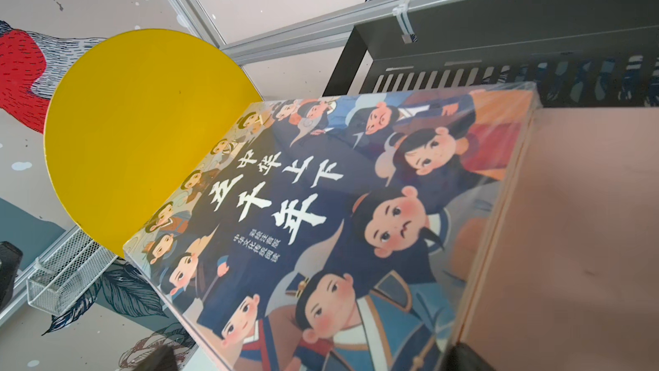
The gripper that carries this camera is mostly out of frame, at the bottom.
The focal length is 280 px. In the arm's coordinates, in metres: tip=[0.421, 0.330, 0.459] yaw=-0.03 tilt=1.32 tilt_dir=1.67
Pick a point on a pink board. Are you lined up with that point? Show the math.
Pink board: pixel (607, 254)
Going straight down, the gripper lands at: (322, 368)
Offset right in the picture ≈ 0.107 m
Offset up in the picture ≈ 0.028 m
Picture right, in the arm's axes = (cos(yaw), sin(yaw)) = (cos(-0.03), sin(-0.03)) = (1.000, -0.030)
Picture up, in the arm's axes = (-sin(yaw), cos(yaw)) = (0.030, 1.000)
Move = offset right · picture right + offset up · picture up = 0.107 · (1.000, -0.030) + 0.028 · (0.030, 1.000) = (0.108, 0.025) m
New position = tip + move = (0.421, 0.330) + (0.108, 0.025) = (0.529, 0.355) m
Distance to move = √(0.108² + 0.025²) = 0.111 m
Lined up (within 0.02 m)? 0.111 ≥ 0.02, so no
